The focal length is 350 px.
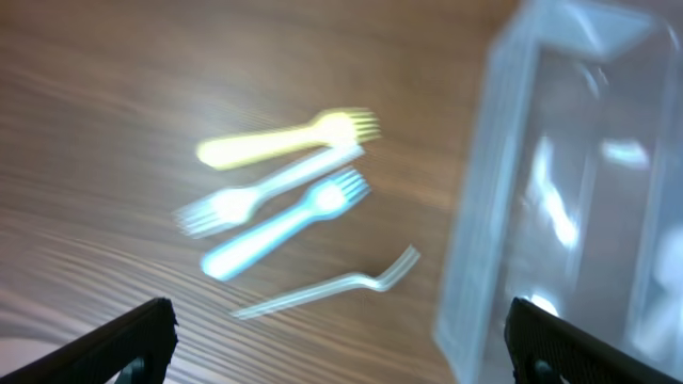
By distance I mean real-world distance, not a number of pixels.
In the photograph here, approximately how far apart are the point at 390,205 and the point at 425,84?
0.121m

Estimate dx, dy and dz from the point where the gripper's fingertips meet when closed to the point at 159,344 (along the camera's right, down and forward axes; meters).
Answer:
(-0.046, 0.005, -0.007)

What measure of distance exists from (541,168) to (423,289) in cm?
16.0

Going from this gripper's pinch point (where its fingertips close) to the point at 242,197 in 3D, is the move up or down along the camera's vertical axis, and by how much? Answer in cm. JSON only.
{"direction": "up", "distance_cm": 2.9}

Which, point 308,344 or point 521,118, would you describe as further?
point 521,118

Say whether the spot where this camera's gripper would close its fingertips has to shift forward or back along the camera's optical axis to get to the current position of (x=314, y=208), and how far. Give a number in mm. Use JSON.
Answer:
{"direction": "forward", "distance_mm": 221}

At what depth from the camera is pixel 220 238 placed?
317mm

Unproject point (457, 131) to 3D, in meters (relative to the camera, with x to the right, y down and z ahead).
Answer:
(0.109, -0.058, 0.328)

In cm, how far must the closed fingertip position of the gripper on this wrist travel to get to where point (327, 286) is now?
22.4

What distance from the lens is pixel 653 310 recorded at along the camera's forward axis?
1.023 feet

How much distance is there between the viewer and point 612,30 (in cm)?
28.3

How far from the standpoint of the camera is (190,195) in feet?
1.051

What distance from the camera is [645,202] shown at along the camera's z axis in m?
0.321

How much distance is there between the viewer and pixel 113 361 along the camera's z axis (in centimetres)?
7.1

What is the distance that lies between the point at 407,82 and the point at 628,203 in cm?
23.6

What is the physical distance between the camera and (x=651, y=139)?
327 mm

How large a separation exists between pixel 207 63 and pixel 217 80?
0.066 ft

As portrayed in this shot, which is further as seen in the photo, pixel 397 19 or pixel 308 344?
pixel 397 19

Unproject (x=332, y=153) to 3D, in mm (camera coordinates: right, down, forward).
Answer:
(-9, -37, 324)

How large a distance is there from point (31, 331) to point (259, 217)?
228 millimetres

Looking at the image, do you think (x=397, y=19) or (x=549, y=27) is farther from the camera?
(x=397, y=19)

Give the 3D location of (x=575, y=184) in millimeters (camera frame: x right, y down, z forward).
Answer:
(220, -9, 323)

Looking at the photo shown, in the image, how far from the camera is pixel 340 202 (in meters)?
0.318

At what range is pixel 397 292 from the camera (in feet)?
1.027

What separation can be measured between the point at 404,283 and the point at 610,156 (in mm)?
230
